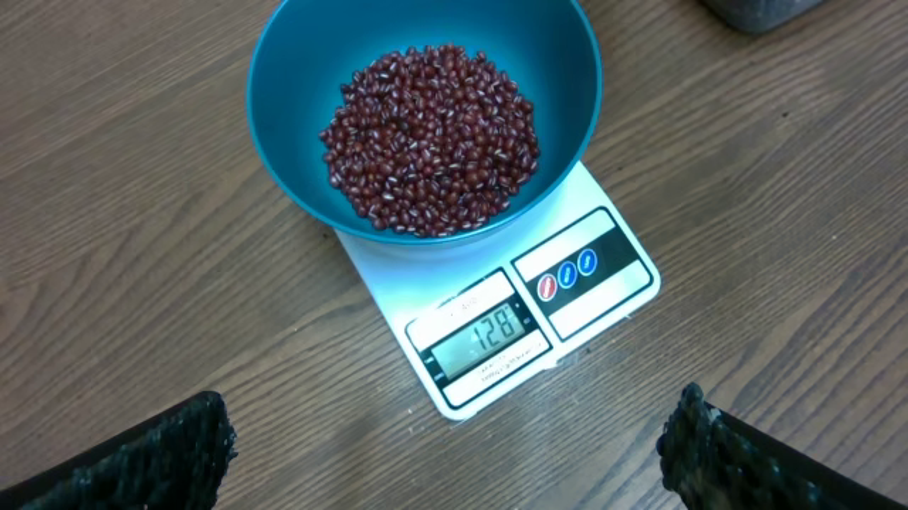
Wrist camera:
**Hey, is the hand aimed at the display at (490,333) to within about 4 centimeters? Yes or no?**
No

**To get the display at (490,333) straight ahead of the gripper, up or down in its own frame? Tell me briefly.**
The gripper should go down.

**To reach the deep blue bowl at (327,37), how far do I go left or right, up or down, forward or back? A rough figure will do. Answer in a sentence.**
The gripper-frame move from the fingertips to the deep blue bowl is 7 centimeters left, 7 centimeters up and 21 centimeters forward.

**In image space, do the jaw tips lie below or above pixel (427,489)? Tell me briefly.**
In the photo, the jaw tips are above pixel (427,489).

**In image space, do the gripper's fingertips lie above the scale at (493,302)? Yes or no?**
No.

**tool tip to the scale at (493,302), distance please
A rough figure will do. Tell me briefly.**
The scale sits 17 centimeters from the gripper's fingertips.

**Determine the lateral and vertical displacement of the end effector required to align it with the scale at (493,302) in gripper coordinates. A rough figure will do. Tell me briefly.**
It's 2 centimeters right and 7 centimeters down.

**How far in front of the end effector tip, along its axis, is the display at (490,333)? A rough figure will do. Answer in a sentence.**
Counting only the direction the gripper points, the display at (490,333) is ahead of the jaw tips by 15 centimeters.

